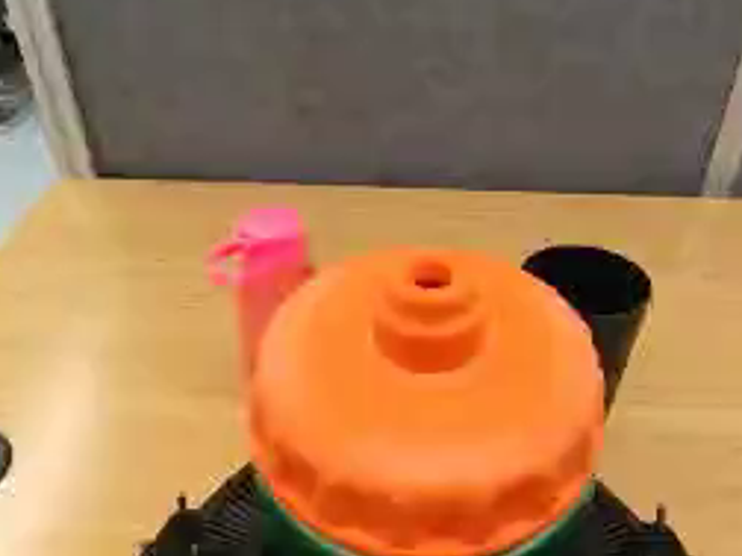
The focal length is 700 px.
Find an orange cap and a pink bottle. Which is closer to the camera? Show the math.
Orange cap: pixel (428, 378), depth ~ 12.0 cm
Pink bottle: pixel (263, 260), depth ~ 49.1 cm
Depths: 12.0 < 49.1
Answer: orange cap
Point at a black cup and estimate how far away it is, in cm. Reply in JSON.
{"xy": [605, 286], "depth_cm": 51.1}
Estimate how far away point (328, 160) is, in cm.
92.8
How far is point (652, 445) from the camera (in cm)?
58.7
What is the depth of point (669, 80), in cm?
86.2
